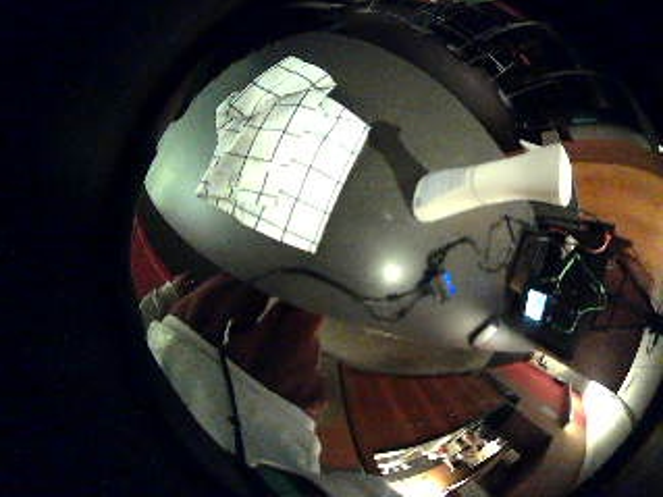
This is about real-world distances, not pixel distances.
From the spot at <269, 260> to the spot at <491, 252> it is 56 centimeters.
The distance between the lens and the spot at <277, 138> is 23 centimeters.
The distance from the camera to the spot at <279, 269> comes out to 30 centimeters.
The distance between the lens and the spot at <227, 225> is 29 centimeters.
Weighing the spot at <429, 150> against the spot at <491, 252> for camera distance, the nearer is the spot at <429, 150>.
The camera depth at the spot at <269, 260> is 30 centimeters.
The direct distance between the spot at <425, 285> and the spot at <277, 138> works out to 41 centimeters.
